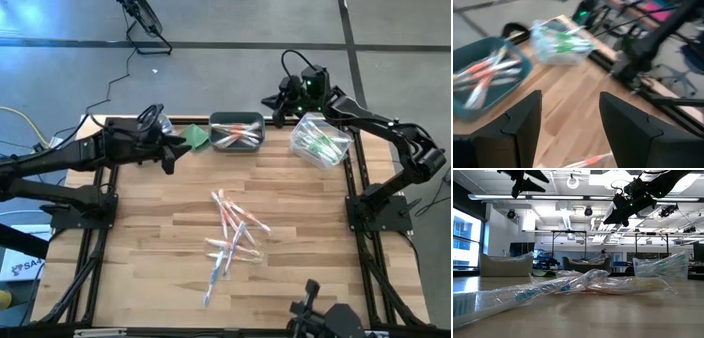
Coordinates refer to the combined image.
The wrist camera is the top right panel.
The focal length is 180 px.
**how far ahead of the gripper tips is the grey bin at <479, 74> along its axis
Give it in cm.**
27.0 cm

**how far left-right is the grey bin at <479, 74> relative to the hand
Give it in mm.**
left: 177 mm

